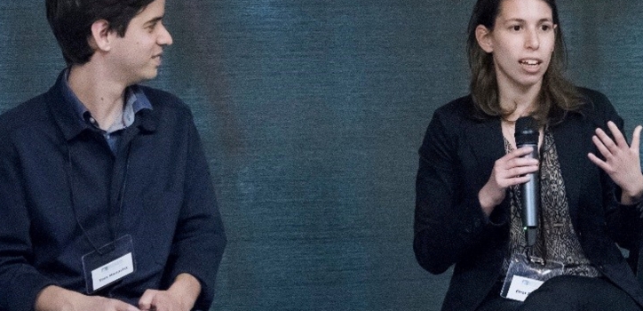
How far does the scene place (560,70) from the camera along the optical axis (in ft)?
19.3

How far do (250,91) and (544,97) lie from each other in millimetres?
1857

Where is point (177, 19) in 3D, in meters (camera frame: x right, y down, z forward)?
(-0.45, -0.42, 7.37)

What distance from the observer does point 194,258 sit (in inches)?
211

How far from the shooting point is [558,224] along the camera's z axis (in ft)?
18.3

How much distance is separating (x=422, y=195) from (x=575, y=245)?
16.3 inches

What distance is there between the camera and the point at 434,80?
25.2ft

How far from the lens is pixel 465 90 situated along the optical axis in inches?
304

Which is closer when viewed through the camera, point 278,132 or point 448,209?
point 448,209

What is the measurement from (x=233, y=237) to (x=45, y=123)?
2.42 m

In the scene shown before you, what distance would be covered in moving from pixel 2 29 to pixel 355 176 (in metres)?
1.26

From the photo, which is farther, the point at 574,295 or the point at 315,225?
the point at 315,225

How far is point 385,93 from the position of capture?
25.0ft

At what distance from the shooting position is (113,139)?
529 centimetres

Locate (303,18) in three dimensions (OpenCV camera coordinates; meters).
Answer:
(-0.06, -0.44, 7.53)

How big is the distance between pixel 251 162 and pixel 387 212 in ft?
1.62

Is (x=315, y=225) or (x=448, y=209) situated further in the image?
(x=315, y=225)

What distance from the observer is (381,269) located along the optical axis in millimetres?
7735

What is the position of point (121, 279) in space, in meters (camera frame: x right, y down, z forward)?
(-0.44, 0.27, 5.16)

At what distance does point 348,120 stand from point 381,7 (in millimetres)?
378

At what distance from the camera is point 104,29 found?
5.24 metres
